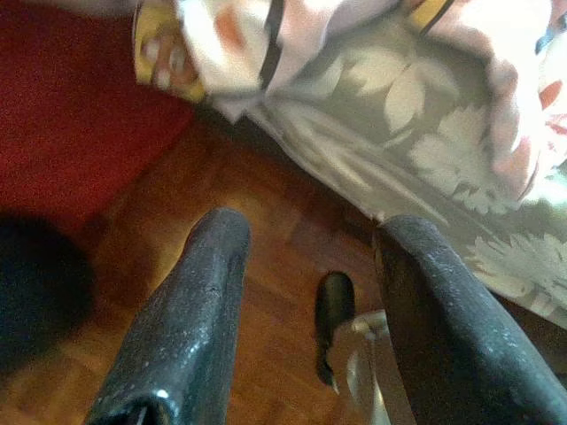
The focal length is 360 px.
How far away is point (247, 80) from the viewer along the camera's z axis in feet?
0.822

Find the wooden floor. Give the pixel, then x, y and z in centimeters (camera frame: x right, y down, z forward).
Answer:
(267,265), at (-3.3, 9.5, 66.0)

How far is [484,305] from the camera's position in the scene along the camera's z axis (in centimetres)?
6.1

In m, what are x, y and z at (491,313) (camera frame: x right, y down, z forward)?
(0.035, 0.017, 0.060)

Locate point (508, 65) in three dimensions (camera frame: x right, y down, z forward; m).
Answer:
(0.129, -0.085, 0.203)

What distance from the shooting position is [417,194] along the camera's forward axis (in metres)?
0.362

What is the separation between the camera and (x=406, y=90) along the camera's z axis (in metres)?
0.258

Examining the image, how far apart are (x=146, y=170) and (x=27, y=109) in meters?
0.282

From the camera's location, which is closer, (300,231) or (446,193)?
(446,193)

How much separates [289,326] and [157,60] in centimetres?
51.0

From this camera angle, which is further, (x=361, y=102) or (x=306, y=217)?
(x=306, y=217)

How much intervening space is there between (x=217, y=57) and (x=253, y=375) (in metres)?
0.567

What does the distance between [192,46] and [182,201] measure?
45.2cm

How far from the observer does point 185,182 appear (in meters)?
0.667

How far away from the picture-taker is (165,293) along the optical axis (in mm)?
64

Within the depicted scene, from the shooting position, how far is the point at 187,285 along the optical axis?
6.4 cm

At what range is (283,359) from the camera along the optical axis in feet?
2.129

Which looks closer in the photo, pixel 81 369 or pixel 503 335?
pixel 503 335
